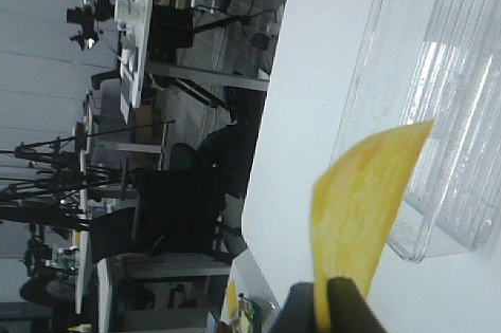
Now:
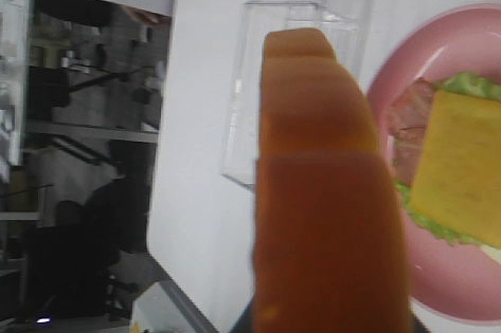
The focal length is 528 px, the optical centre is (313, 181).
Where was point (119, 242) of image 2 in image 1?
[226, 189]
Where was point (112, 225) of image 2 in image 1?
[222, 172]
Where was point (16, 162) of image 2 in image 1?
[135, 103]
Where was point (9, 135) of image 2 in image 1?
[131, 76]
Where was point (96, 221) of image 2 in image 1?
[208, 167]
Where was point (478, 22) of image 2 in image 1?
out of view
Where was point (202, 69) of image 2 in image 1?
[321, 31]
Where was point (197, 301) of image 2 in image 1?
hidden
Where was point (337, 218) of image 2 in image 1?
moved
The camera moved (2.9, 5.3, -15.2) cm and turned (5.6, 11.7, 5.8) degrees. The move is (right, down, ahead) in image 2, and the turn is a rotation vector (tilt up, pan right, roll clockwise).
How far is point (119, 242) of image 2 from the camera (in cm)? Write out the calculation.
In image 1: (226, 189)
Lens distortion: small
Corrected for the turn = (226, 189) rotated by (-5.6, -11.7, -5.8) degrees = (113, 258)
Parallax in y = 258 - 242 = 16 px
Pixels from centre = 258 - 181 = 77 px
Depth = (focal length * move down - pixels from centre * move ahead) / parallax = (528 * 5.3 - 77 * (-15.2)) / 16 = (2798.4 - (-1170.4)) / 16 = 3968.8 / 16 = 248.1 cm
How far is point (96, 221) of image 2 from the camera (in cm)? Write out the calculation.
In image 1: (208, 167)
Lens distortion: small
Corrected for the turn = (208, 167) rotated by (-5.6, -11.7, -5.8) degrees = (91, 237)
Parallax in y = 237 - 221 = 16 px
Pixels from centre = 237 - 181 = 56 px
Depth = (focal length * move down - pixels from centre * move ahead) / parallax = (528 * 5.3 - 56 * (-15.2)) / 16 = (2798.4 - (-851.2)) / 16 = 3649.6 / 16 = 228.1 cm
